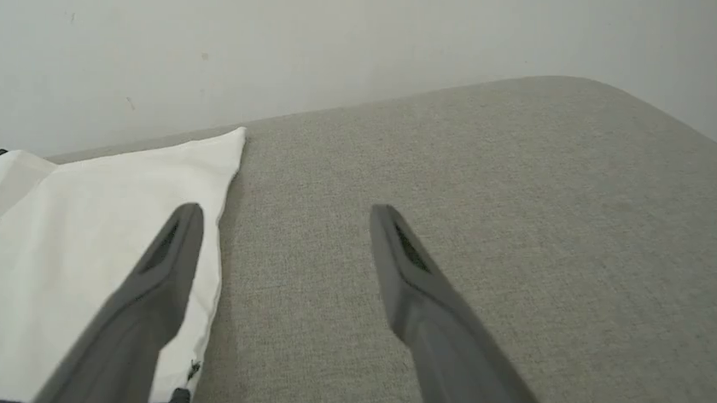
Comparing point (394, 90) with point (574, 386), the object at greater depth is point (394, 90).
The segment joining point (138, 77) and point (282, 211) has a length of 38.9 centimetres.
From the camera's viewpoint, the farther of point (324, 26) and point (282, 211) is point (324, 26).
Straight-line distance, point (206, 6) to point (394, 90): 28.4 centimetres.
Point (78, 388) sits 5.8 centimetres from the camera.
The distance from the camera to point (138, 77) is 53.5 centimetres.
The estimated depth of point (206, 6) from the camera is 49.6 centimetres.
